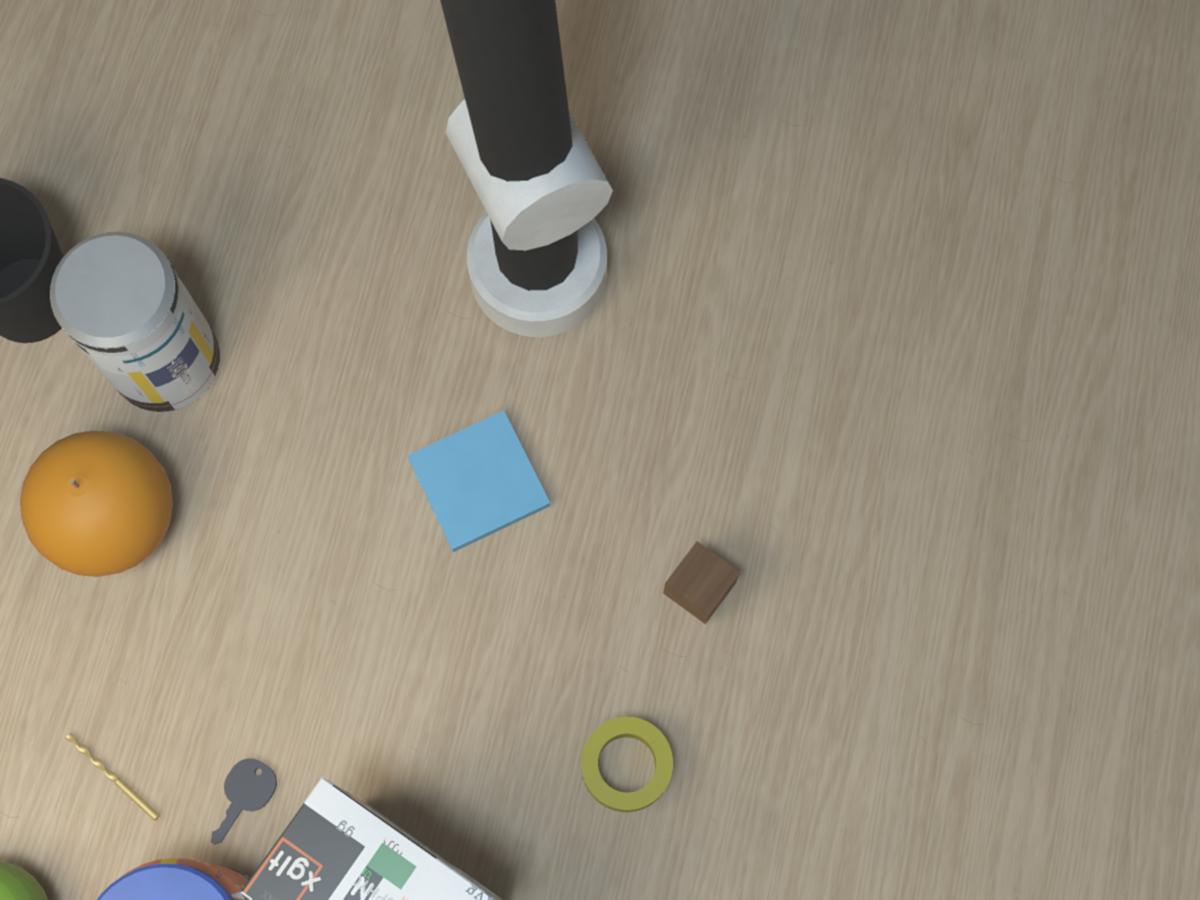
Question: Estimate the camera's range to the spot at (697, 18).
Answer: Maybe 108.0 cm.

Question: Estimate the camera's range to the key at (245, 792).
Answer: Maybe 94.1 cm.

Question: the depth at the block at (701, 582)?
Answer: Somewhere near 94.8 cm.

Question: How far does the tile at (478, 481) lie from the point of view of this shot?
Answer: I'd estimate 98.6 cm.

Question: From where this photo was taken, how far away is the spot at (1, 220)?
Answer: I'd say 98.8 cm.

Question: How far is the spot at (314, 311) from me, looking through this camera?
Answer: Looks like 102.4 cm.

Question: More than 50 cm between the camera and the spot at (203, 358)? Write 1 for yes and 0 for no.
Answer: 1

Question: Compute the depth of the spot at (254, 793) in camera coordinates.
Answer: Somewhere near 94.1 cm.

